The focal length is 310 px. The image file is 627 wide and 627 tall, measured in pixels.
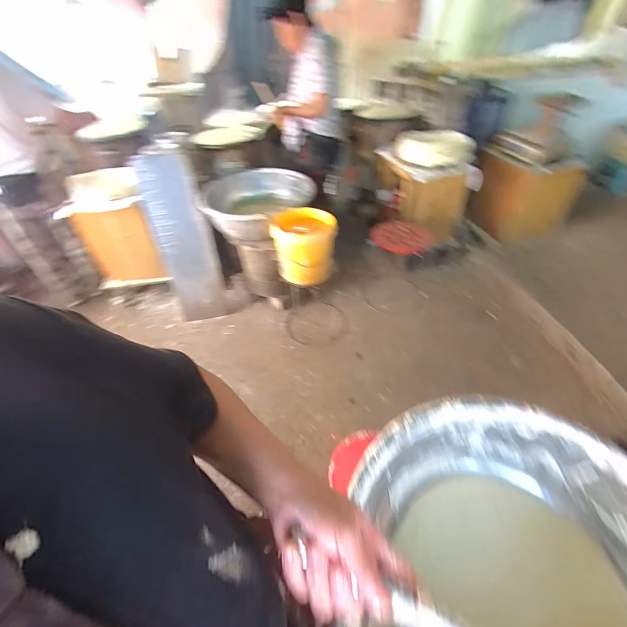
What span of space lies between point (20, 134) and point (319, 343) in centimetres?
168.8

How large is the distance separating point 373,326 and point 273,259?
2.215ft

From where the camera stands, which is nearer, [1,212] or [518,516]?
[518,516]

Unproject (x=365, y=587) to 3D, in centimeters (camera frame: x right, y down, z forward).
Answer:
(3.9, 20.2, 22.8)

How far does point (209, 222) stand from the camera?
1.58 metres

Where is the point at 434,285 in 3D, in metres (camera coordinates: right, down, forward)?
(0.797, -0.187, 2.039)

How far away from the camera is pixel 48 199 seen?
1601 mm

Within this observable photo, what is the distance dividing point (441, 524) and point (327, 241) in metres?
0.99

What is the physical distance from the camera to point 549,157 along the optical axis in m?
1.87

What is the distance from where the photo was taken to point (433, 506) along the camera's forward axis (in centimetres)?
70.9

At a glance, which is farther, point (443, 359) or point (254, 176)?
point (254, 176)

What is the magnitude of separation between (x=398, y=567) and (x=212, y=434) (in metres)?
0.20

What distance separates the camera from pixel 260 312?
1889 mm

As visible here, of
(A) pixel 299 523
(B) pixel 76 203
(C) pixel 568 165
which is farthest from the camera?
(C) pixel 568 165

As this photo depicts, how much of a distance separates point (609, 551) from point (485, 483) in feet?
0.68

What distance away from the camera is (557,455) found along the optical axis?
62.7 centimetres

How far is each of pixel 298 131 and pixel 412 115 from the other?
0.97m

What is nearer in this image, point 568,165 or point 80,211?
point 80,211

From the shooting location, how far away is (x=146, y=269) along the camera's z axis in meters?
1.89

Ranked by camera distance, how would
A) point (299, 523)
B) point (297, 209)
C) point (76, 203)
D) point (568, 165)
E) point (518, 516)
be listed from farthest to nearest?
point (568, 165)
point (76, 203)
point (297, 209)
point (518, 516)
point (299, 523)

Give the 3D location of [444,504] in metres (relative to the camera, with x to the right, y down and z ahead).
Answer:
(0.298, 0.433, 0.703)

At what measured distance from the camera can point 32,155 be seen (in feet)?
4.77

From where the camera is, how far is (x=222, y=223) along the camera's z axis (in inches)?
60.02
